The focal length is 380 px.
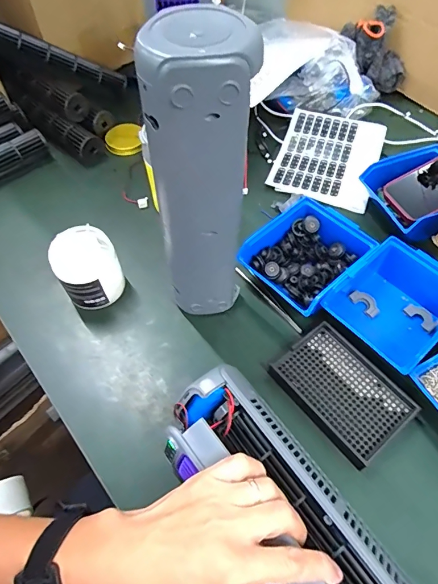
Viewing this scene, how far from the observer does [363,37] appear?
2.232 ft

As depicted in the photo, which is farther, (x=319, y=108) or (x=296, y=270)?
(x=319, y=108)

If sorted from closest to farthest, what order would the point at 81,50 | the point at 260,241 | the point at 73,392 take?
the point at 73,392
the point at 260,241
the point at 81,50

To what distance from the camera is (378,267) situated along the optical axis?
518mm

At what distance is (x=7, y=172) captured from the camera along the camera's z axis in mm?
622

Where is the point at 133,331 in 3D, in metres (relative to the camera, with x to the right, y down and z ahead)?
(-0.108, 0.049, 0.483)

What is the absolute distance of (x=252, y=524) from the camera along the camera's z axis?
27.7 centimetres

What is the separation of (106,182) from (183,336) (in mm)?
324

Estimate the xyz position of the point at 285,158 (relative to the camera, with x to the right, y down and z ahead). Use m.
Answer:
(0.113, -0.227, 0.655)

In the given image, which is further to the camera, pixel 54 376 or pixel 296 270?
pixel 296 270

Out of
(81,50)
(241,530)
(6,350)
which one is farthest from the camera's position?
(6,350)

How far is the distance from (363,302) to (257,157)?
312 mm

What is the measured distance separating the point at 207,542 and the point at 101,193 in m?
0.536

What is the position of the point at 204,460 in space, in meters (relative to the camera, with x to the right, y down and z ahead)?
(-0.013, 0.146, 0.333)

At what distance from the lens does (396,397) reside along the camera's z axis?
1.375 ft

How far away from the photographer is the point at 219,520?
275 millimetres

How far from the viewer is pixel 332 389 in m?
0.429

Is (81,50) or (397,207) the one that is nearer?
(397,207)

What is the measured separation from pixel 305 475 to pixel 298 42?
0.782 metres

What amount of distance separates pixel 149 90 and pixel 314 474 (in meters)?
0.326

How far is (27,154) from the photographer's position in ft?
2.057

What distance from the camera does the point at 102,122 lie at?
2.198 feet

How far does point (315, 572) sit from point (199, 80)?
0.340 metres
